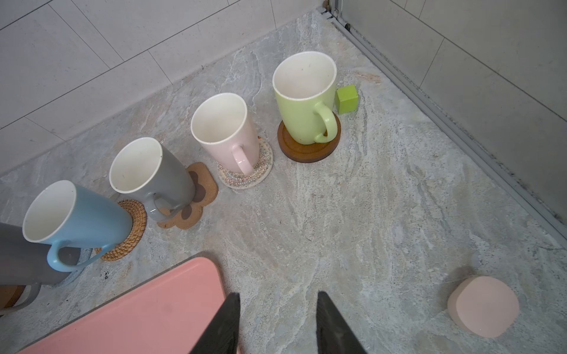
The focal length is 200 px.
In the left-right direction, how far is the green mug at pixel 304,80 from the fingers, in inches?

With respect to the gripper tips, the lateral displacement of the green mug at pixel 304,80 is 1.6 in right.

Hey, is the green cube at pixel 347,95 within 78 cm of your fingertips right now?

yep

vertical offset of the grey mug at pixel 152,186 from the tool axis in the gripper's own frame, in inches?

The gripper's vertical error to the grey mug at pixel 152,186, expressed in its own frame, is 1.0 in down.

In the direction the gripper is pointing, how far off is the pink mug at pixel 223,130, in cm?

Measured along the approach axis, the fingertips are short of the pink mug at pixel 223,130 by 25.6 cm.

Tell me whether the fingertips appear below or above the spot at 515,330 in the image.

In the image, the fingertips are above the spot at 515,330.

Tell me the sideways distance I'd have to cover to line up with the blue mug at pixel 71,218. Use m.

Lining my fingers up with the blue mug at pixel 71,218 takes a sideways move of 0.270 m left.

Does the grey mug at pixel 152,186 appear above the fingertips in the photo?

Yep.

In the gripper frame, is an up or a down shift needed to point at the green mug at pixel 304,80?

To aim directly at the green mug at pixel 304,80, the end effector must shift, in its own frame, up.

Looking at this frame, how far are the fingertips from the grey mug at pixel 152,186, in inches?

The grey mug at pixel 152,186 lies roughly 9.3 in from the fingertips.

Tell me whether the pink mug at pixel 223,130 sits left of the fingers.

yep

